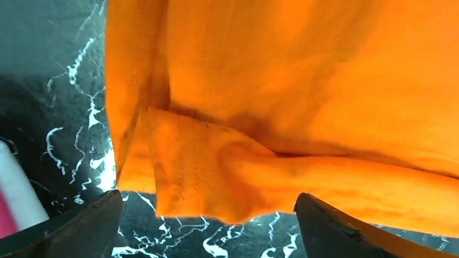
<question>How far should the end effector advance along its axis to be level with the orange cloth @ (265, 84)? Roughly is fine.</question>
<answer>Roughly 0.03 m.</answer>
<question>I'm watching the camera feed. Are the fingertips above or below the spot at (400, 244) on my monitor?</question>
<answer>Above.</answer>
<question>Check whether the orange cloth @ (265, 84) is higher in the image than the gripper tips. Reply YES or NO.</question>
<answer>YES.</answer>
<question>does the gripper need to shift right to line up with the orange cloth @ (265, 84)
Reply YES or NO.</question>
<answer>YES</answer>
